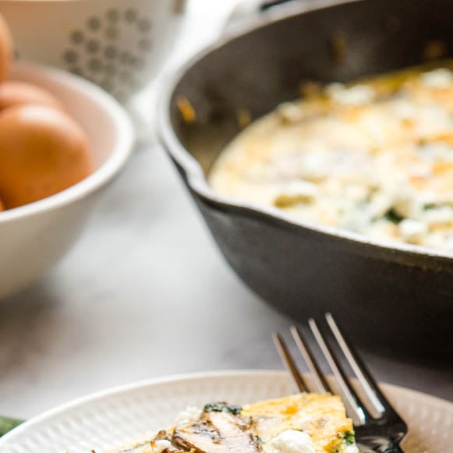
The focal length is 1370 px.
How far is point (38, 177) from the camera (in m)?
0.535
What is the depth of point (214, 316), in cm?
56.0
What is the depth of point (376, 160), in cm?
62.1
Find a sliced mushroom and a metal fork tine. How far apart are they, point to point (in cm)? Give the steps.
Sliced mushroom: pixel (221, 439), depth ≈ 42.0 cm
Metal fork tine: pixel (339, 375), depth ≈ 46.9 cm
Offset across the image ≈ 4.4 cm
Depth offset = 46.9 - 42.0 = 4.9 cm
Straight-line distance = √(offset across the image² + depth offset²) = √(4.4² + 4.9²) = 6.6 cm
